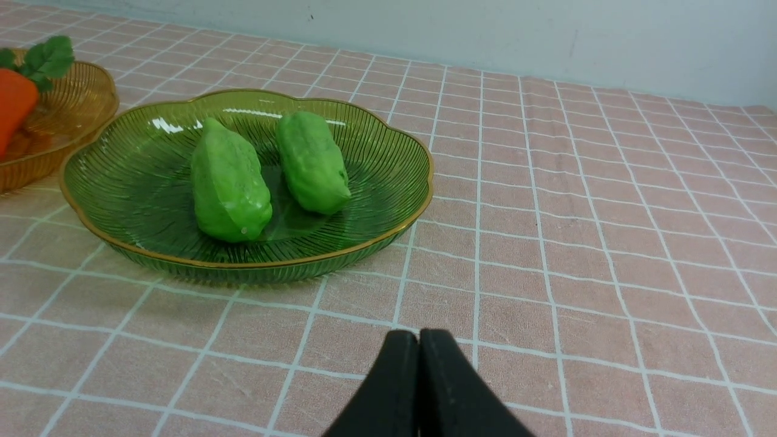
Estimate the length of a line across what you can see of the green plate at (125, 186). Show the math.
Actual size ≈ 23.6 cm
Opposite edges: (61, 186), (431, 186)
Size in pixels = 431 - 61 = 370 px
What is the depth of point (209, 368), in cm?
28.7
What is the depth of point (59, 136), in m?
0.461
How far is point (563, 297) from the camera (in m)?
0.366
